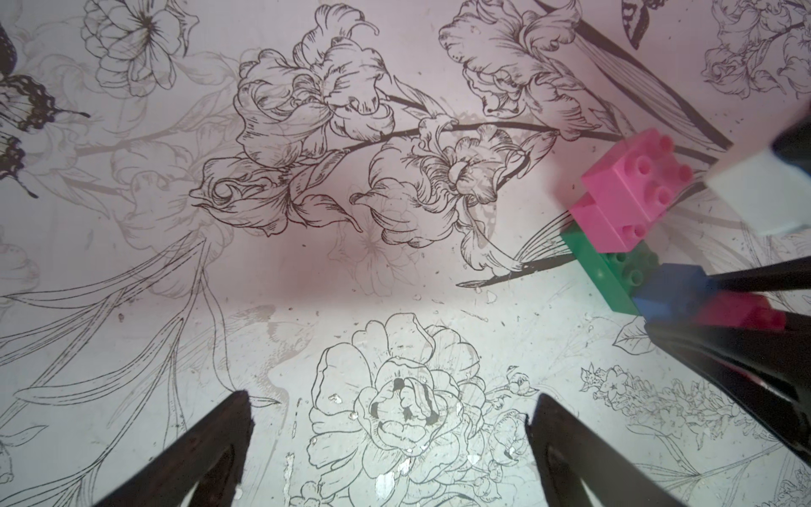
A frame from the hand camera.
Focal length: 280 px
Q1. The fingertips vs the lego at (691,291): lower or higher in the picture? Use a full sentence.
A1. The fingertips are lower in the picture.

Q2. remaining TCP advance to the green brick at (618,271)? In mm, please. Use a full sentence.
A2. Depth-wise, along the approach, the green brick at (618,271) lies in front of the fingers by 83 mm.

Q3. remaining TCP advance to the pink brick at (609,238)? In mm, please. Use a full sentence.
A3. Depth-wise, along the approach, the pink brick at (609,238) lies in front of the fingers by 73 mm.

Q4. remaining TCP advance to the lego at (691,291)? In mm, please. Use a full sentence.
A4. Depth-wise, along the approach, the lego at (691,291) lies in front of the fingers by 67 mm.

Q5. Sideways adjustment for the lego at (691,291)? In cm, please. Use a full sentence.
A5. The side offset from the fingertips to the lego at (691,291) works out to 16.4 cm to the right.

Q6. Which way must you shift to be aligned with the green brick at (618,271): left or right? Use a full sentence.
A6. For alignment with the green brick at (618,271), the direction of travel is right.

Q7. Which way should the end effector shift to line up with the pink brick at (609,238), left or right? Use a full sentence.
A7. To reach the pink brick at (609,238), the hand has to go right.

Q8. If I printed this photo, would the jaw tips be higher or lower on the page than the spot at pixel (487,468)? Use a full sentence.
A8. In the photo, the jaw tips appear higher than the spot at pixel (487,468).

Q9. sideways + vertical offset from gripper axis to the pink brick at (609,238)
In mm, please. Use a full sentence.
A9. Aligning the claw with the pink brick at (609,238) in the gripper's own frame takes 114 mm to the right and 25 mm up.

